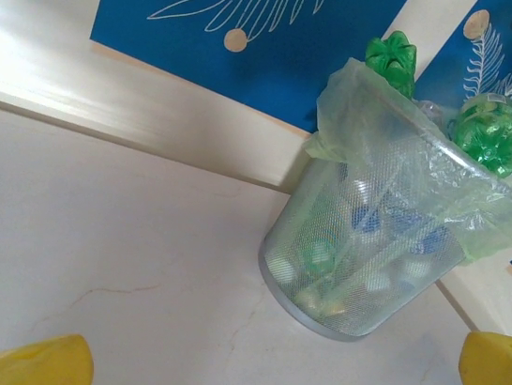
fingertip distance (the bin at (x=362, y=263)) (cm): 34.8
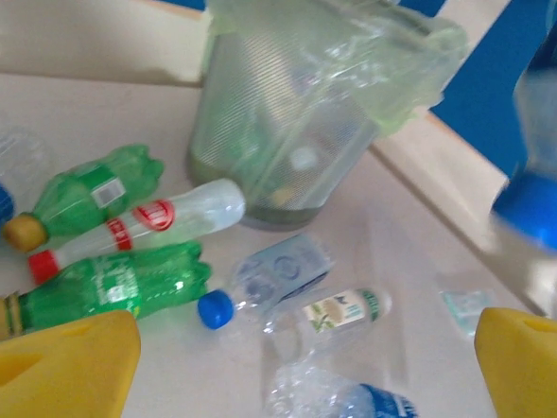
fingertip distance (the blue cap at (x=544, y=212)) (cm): 10.0
